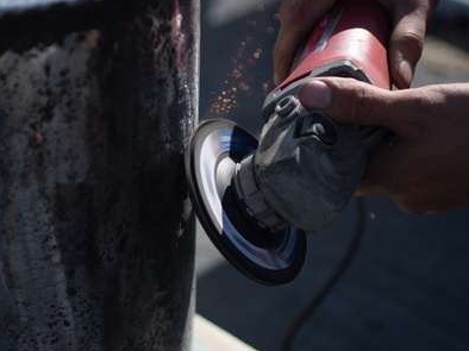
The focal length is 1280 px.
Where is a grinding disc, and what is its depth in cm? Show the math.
Pixel: (229, 210)
Opposite edges: (197, 129), (279, 284)
Apparent span = √((279 − 197)² + (284 − 129)²) = 175 px
Actual span ≈ 11.3 cm
Distance from the camera = focal length × actual span / apparent span = 1280 × 11.3 / 175 = 82.7 cm
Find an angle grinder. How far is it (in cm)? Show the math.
Pixel: (291, 152)
Opposite edges: (229, 262), (376, 2)
Apparent span = √((376 − 229)² + (262 − 2)²) = 299 px
Actual span ≈ 18.9 cm
Distance from the camera = focal length × actual span / apparent span = 1280 × 18.9 / 299 = 80.9 cm
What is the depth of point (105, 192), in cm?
75.9
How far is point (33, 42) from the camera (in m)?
0.694
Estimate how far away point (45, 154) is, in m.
0.725
